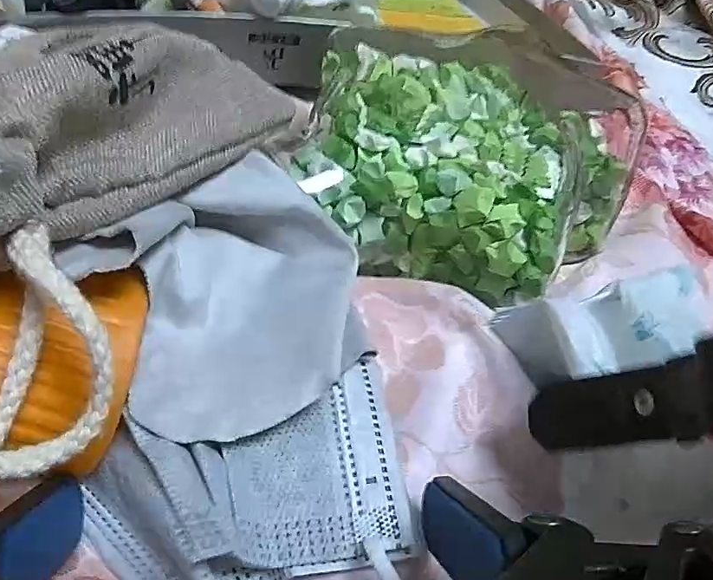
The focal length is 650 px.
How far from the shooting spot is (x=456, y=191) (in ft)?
0.72

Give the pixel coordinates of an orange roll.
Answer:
(46, 369)

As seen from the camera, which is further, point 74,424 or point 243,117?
point 243,117

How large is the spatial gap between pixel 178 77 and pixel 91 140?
0.04 m

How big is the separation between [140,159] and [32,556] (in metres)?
0.10

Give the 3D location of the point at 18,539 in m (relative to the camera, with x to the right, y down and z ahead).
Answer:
(-0.057, 0.043, 0.094)

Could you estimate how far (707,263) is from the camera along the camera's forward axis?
0.964ft

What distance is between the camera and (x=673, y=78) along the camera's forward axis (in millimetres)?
409

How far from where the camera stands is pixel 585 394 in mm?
148

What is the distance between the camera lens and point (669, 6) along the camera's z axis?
1.589 feet

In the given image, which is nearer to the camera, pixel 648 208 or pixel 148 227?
pixel 148 227

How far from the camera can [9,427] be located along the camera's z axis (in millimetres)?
109

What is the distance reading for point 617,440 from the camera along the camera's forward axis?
0.456 feet

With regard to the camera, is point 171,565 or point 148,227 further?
point 148,227

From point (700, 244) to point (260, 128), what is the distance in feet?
0.80

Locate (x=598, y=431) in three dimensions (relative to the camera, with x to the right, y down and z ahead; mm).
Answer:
(58, 32, 144)

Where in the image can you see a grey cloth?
(247, 298)

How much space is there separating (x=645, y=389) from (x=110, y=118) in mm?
140

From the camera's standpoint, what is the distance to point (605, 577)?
0.08m

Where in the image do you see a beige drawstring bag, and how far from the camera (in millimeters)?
(91,142), 144 millimeters
